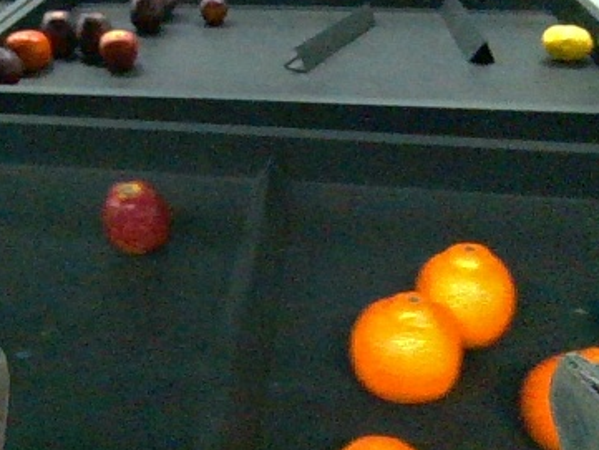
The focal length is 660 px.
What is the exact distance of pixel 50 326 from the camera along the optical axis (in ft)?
2.21

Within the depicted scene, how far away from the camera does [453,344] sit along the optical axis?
22.94 inches

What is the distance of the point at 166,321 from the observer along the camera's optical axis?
0.69 meters

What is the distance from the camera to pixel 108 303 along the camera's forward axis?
0.71m

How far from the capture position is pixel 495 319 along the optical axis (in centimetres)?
62.7

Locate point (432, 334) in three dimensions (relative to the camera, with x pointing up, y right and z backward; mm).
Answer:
(-93, 110, -573)

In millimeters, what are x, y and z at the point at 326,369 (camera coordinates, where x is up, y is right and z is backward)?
(-138, 24, -638)

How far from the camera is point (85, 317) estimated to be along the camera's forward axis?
68.5cm

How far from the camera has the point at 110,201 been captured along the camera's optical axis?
2.494 ft

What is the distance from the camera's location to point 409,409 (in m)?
0.60

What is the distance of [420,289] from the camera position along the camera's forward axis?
0.66 m

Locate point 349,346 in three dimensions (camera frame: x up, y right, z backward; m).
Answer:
(-0.120, 0.048, -0.666)

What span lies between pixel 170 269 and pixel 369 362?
0.28m
